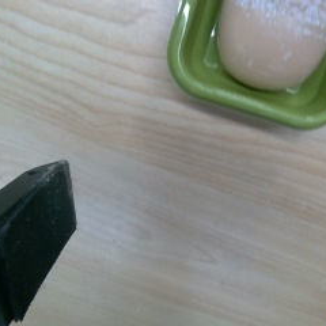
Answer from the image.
What's the z-distance of the glossy green dish near 199,75 from the camera? Report lengths in m. Return JSON. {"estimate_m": 0.144}
Work out how much farther the point at 192,128 lies from the camera than the point at 277,51 does. Report lengths in m. Return JSON. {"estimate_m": 0.050}
From the camera, how far is the point at 114,54? Report lengths in m. Return JSON. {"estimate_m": 0.177}
How far do you reckon the glossy green dish near 199,75 is from the point at 33,14? Report lengths in m. Return JSON. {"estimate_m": 0.107}
What's the depth to the point at 291,183? Report lengths in m. Return JSON. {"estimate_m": 0.183}
What's the z-distance of the point at 248,282 from the camera? Report lengths in m. Return JSON. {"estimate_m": 0.202}
please estimate depth for the point at 248,233
Report lengths in m. Return JSON. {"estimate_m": 0.194}
